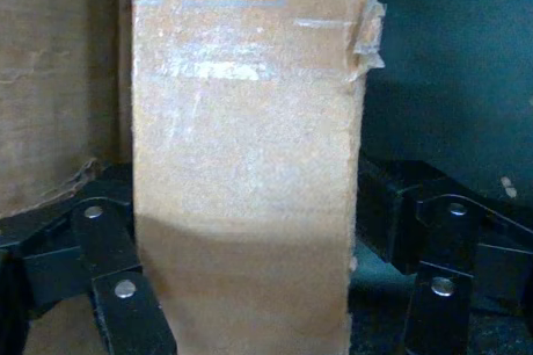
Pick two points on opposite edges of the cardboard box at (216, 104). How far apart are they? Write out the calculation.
Actual size: about 5.4 cm
Opposite edges: (131, 104), (362, 104)
Size in pixels = 362 - 131 = 231 px
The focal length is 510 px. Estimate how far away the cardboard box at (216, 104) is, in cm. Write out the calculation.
Distance from the camera = focal length * actual size / size in pixels = 510 * 5.4 / 231 = 11.9 cm
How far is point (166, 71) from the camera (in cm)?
11.8
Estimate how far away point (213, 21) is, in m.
0.115
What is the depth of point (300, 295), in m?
0.122
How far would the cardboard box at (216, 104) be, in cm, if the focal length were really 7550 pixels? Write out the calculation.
Distance from the camera = focal length * actual size / size in pixels = 7550 * 5.4 / 231 = 176.5 cm
